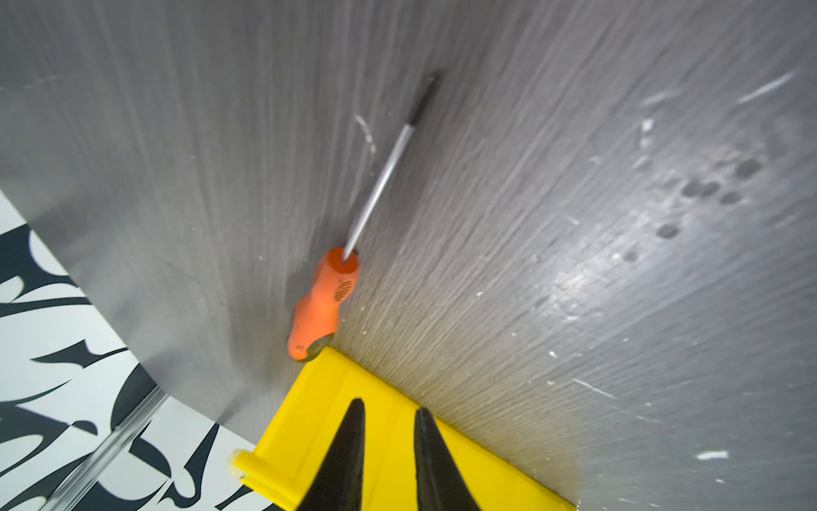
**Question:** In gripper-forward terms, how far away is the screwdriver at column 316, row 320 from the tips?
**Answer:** Approximately 5.3 cm.

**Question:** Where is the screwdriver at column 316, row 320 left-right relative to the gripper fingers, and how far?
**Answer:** My estimate is 3.7 cm to the left.

